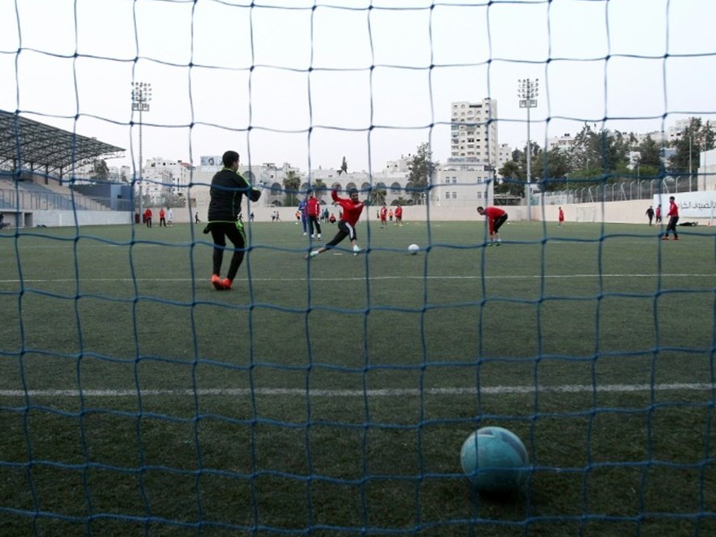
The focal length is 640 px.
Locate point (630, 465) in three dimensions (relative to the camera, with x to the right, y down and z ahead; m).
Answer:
(1.20, 0.87, 2.85)

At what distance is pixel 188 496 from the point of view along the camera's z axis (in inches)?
104

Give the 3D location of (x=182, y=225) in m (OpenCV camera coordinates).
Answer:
(-13.67, -3.33, 49.61)

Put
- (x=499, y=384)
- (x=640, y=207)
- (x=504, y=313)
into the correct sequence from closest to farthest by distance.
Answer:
(x=499, y=384), (x=504, y=313), (x=640, y=207)

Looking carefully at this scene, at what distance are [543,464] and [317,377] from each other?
173 cm

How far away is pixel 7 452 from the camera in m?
3.00

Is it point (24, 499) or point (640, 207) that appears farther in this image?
point (640, 207)

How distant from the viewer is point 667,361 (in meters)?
4.58

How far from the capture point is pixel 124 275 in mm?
10598

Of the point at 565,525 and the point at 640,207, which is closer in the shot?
the point at 565,525

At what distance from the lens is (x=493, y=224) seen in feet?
61.1

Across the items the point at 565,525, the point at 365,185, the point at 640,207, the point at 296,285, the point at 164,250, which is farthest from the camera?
the point at 640,207

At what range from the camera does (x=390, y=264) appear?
41.6 feet

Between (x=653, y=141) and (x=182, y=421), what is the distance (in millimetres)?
5936

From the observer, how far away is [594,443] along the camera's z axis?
10.4 feet

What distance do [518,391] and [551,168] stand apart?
54393 mm

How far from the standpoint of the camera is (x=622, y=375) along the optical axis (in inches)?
170

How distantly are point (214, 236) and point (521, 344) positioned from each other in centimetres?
453

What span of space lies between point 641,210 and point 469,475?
1612 inches

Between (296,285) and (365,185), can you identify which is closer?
(365,185)

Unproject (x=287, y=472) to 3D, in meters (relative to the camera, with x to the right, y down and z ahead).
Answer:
(-0.32, 0.92, 2.89)

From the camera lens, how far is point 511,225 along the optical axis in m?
40.2

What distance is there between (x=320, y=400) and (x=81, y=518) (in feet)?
5.10
